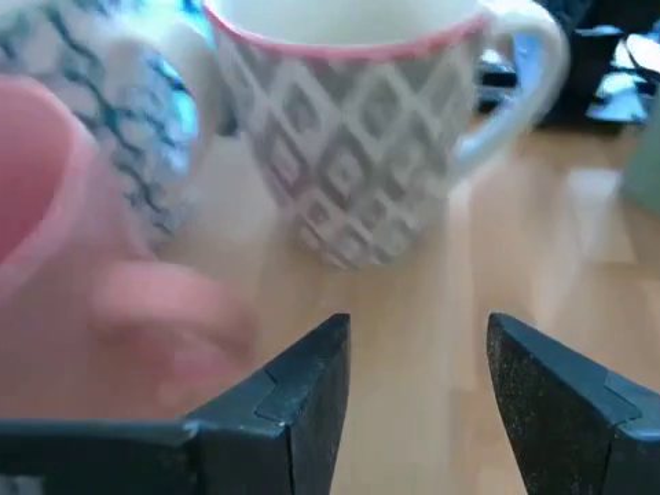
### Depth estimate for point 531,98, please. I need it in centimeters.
It's about 15 centimeters away.

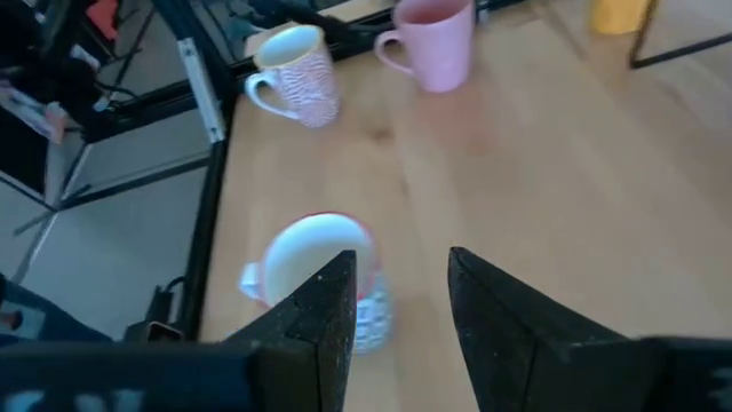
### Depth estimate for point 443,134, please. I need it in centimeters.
It's about 43 centimeters away.

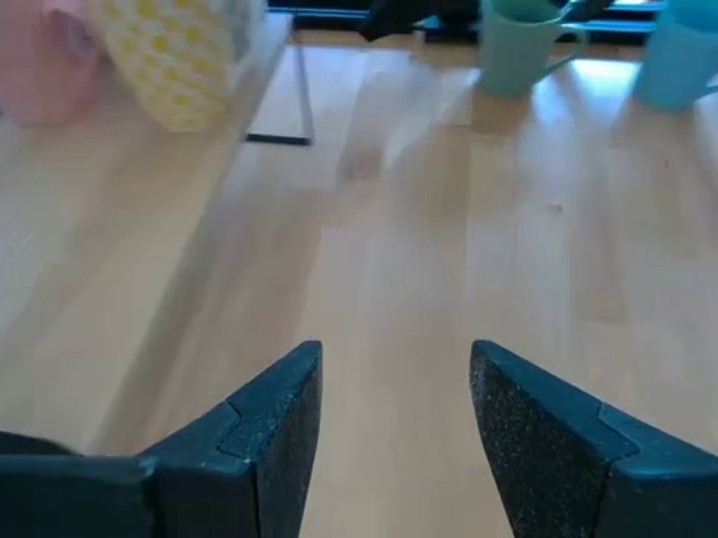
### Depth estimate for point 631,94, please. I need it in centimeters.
It's about 59 centimeters away.

